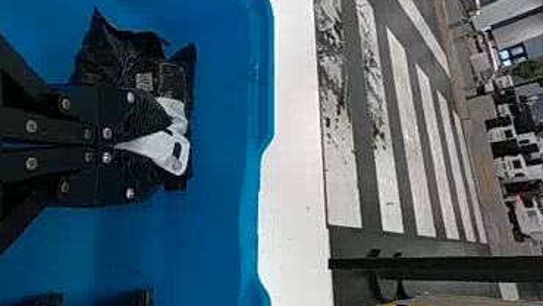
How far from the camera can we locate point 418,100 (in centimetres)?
336.5

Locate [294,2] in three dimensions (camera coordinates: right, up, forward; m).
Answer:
(0.029, 0.191, 0.395)

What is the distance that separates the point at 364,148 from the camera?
85.33 inches

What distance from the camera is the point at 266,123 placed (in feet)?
0.66

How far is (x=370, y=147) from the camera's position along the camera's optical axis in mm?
2249

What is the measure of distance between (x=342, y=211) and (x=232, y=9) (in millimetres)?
1692

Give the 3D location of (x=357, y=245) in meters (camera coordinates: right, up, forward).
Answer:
(0.490, -0.527, 1.837)

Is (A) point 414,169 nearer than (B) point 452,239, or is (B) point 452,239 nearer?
(A) point 414,169

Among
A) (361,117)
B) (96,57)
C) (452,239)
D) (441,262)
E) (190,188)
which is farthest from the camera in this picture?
(452,239)

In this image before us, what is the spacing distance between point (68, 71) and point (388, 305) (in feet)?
7.17

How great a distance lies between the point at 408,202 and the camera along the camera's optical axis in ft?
8.35

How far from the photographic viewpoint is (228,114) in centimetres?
21.1

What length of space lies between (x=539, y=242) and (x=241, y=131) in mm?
6959

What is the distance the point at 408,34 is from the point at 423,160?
1.59 metres

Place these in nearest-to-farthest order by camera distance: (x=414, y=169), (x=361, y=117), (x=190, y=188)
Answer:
(x=190, y=188) < (x=361, y=117) < (x=414, y=169)

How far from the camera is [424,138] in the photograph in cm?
322.1

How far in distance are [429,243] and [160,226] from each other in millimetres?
2939

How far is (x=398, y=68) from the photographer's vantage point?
10.212 ft

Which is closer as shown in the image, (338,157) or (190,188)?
(190,188)

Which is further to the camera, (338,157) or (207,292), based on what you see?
(338,157)

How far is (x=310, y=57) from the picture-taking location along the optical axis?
408 millimetres

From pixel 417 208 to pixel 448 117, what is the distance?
2105mm

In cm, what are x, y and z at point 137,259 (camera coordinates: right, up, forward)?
(-8.1, -6.5, 19.3)
